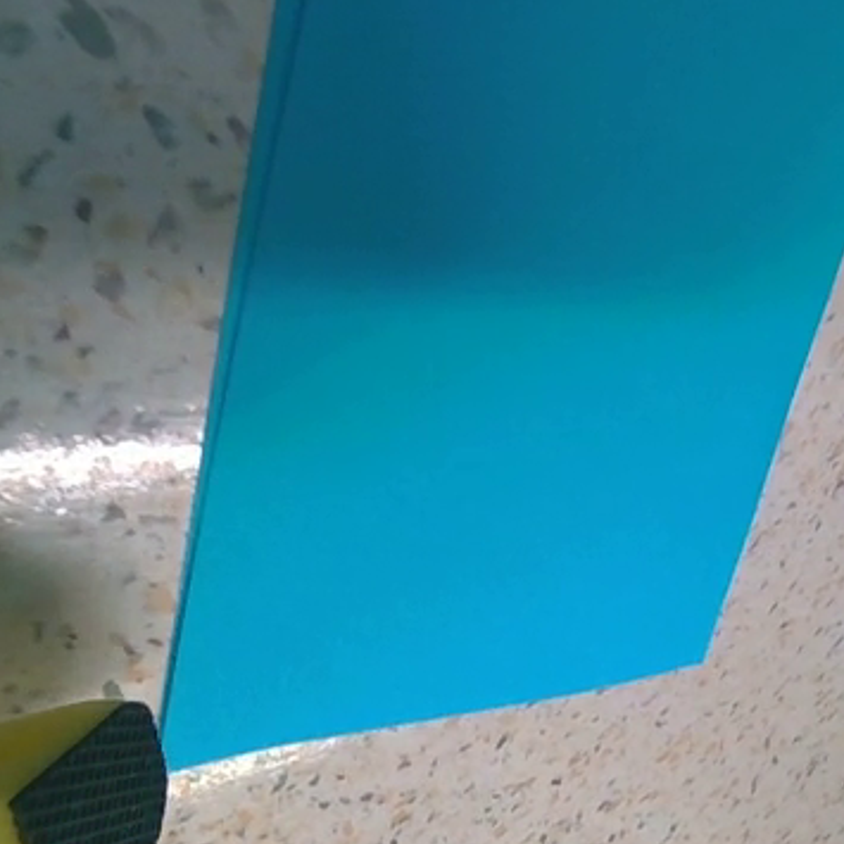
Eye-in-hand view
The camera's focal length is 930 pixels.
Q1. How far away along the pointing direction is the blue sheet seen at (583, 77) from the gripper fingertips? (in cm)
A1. Along where the gripper points, the separation between its tips and the blue sheet seen at (583, 77) is 4 cm.

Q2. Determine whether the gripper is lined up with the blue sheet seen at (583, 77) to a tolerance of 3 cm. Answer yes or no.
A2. no

